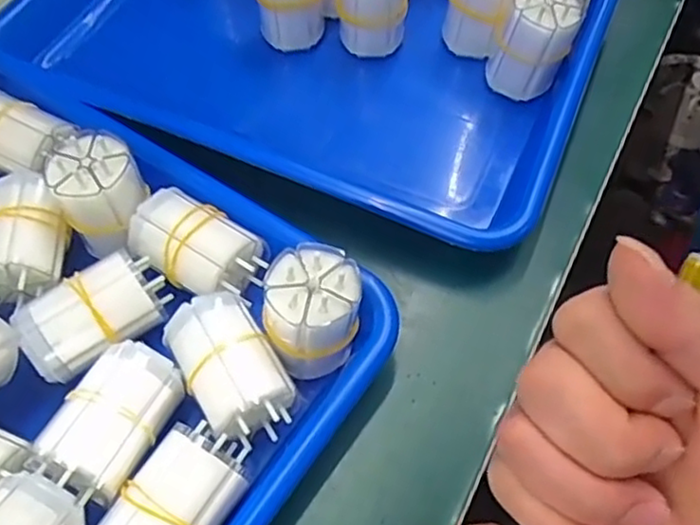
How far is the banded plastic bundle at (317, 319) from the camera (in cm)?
29.4
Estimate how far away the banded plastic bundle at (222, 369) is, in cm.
29.1
